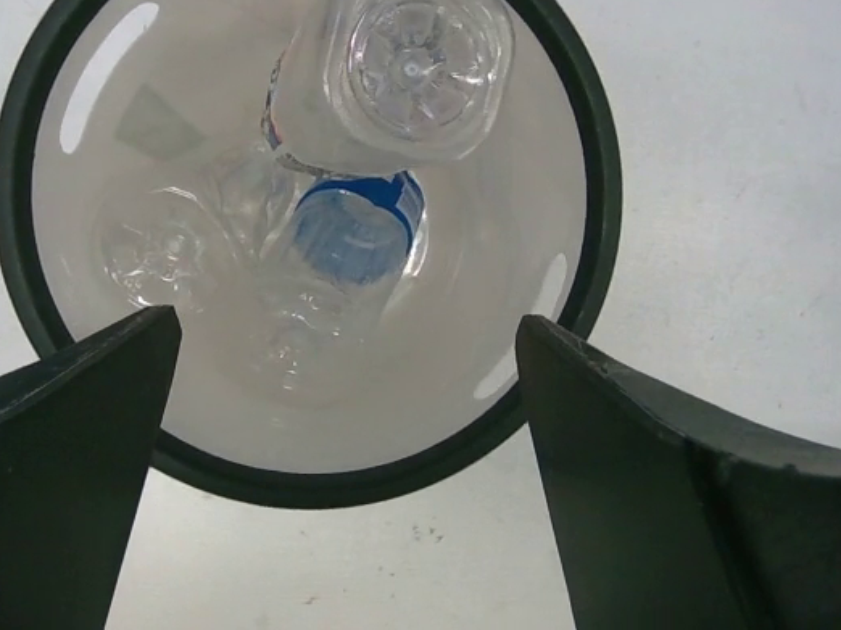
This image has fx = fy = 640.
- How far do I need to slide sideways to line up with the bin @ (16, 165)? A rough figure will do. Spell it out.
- Ten centimetres to the left.
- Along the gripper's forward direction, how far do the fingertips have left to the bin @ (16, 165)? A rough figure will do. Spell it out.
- Six centimetres.
